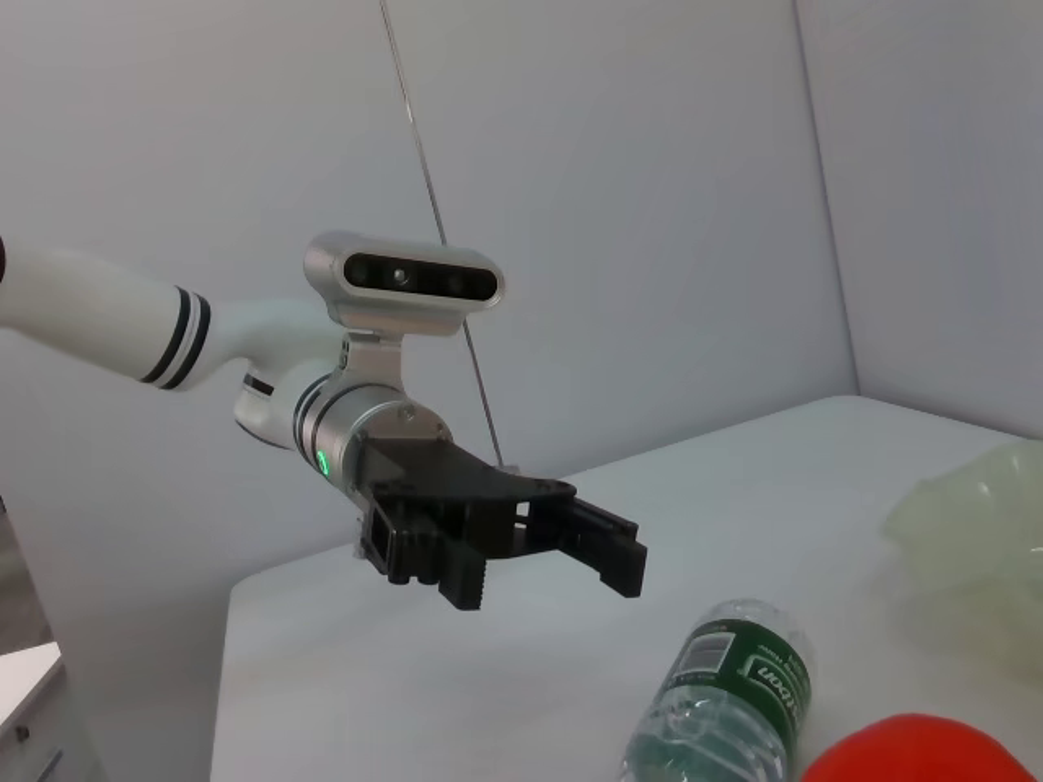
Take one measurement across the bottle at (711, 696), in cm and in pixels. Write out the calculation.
Real size ≈ 5.7 cm
Edges: (663, 683), (801, 722)
Size in pixels = √((801 − 663)² + (722 − 683)²) = 143 px
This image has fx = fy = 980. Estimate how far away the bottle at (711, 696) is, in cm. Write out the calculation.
Depth = focal length × real size ÷ size in pixels = 980 × 5.7 ÷ 143 = 39.1 cm
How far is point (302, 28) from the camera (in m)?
0.798
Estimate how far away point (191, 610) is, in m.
0.856
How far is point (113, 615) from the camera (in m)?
0.840
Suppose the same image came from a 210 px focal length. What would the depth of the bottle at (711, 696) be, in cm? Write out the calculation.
Depth = focal length × real size ÷ size in pixels = 210 × 5.7 ÷ 143 = 8.4 cm
